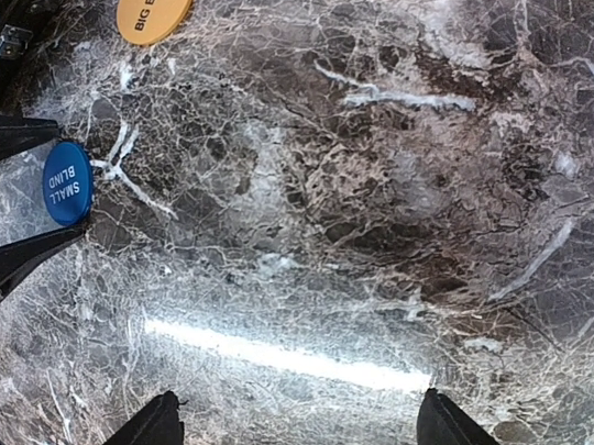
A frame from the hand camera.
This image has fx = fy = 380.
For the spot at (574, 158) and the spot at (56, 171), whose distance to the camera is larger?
The spot at (56, 171) is the more distant one.
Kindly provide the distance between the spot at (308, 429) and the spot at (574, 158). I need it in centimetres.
approx 15.8 cm
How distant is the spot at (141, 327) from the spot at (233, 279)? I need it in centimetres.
About 6.8 cm apart.
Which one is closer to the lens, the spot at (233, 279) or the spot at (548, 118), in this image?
It's the spot at (548, 118).
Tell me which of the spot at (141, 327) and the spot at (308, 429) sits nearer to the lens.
Going with the spot at (308, 429).
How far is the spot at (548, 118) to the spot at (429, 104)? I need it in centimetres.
Roughly 4.4 cm.
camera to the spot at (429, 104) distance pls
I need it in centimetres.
Depth: 12.3 cm.
